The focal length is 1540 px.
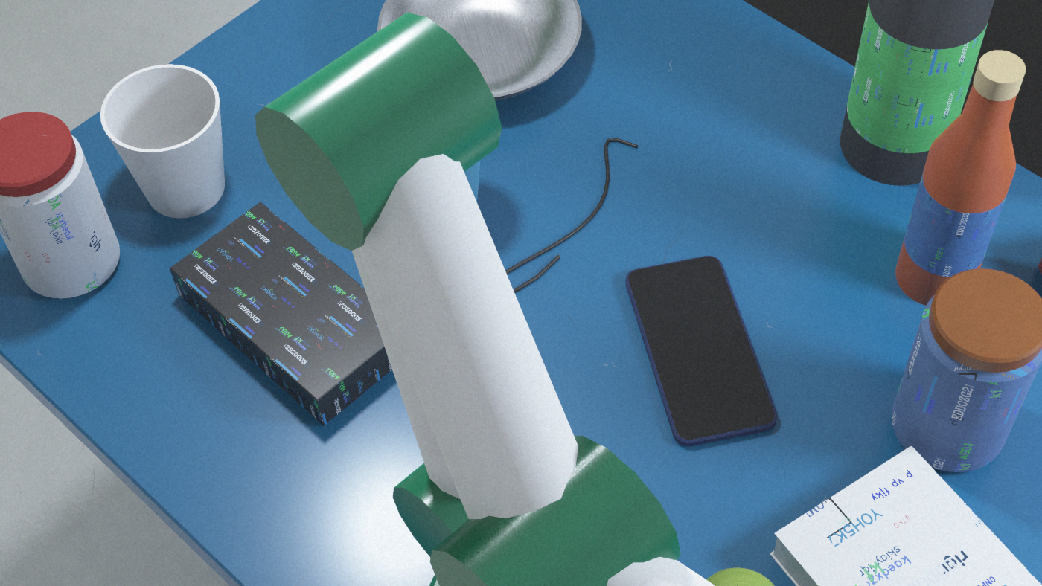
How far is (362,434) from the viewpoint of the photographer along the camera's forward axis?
44.19 inches

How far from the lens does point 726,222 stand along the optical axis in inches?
48.33

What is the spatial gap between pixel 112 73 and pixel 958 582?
1.619 meters

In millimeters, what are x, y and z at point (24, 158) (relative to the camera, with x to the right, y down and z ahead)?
(-356, -96, 1102)

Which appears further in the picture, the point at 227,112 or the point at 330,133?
the point at 227,112

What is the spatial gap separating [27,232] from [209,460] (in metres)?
0.215

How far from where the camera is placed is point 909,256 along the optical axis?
3.785 ft

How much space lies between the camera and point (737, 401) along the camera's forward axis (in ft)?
3.675

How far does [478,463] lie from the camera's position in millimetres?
652

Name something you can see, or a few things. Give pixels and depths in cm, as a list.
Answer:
- bowl [503,36]: 135.1 cm

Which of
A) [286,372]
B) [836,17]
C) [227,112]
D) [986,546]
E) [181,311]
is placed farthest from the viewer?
[836,17]

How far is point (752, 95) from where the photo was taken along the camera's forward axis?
130.7cm

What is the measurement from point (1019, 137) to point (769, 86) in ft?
1.180

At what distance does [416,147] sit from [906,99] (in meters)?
0.615

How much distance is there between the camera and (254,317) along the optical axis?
1.142m

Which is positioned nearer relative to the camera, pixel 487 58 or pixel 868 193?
pixel 868 193

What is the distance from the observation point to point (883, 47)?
1141 millimetres

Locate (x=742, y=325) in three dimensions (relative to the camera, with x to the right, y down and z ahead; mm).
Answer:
(167, 24, 1159)
